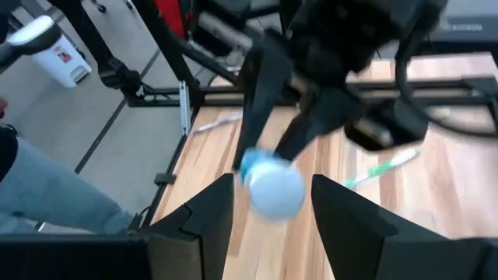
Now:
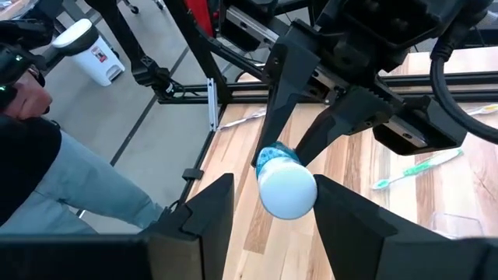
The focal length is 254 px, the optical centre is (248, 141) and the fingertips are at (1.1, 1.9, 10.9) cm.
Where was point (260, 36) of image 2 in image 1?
[233, 41]
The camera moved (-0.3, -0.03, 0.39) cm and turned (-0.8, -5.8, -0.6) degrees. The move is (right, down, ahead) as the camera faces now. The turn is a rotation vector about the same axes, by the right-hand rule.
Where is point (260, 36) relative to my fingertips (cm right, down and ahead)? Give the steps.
In image 1: (233, 41)
Lens distortion: small
Corrected for the turn = (233, 41) rotated by (0.8, 5.8, 0.6) degrees = (260, 37)
Disparity in y = 37 - 36 = 1 px, too small to triangulate
Estimated depth ≈ 18.5 cm
Right of the camera = (x - centre x) × depth / focal length = (260 - 248) × 18.5 / 254 = 0.9 cm
Down from the camera = (y - centre y) × depth / focal length = (36 - 141) × 18.5 / 254 = -7.6 cm
From the fingertips = (right, down, depth) - fingertips = (0.9, -7.6, 18.5) - (1.1, 1.9, 10.9) = (-0.2, -9.5, 7.6) cm
Between the fingers? no
